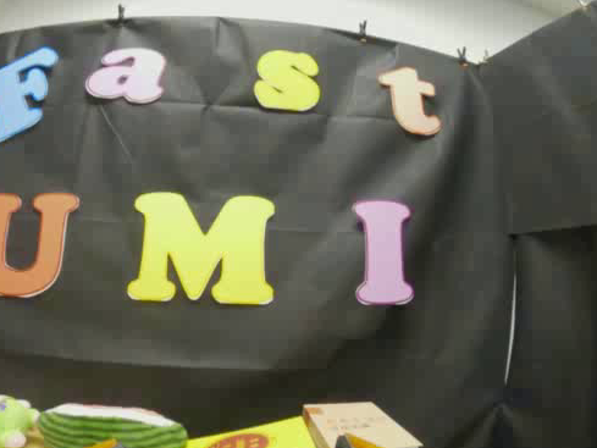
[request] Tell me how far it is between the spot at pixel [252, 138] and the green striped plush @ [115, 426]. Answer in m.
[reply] Around 0.805 m
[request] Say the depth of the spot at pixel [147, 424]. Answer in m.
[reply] Around 0.577 m
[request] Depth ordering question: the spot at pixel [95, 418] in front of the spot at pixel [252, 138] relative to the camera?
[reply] Yes
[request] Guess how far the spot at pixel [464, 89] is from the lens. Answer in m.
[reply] Around 1.143 m
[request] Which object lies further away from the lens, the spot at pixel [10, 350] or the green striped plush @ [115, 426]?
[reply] The spot at pixel [10, 350]
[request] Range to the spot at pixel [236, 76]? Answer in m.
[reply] Around 1.003 m
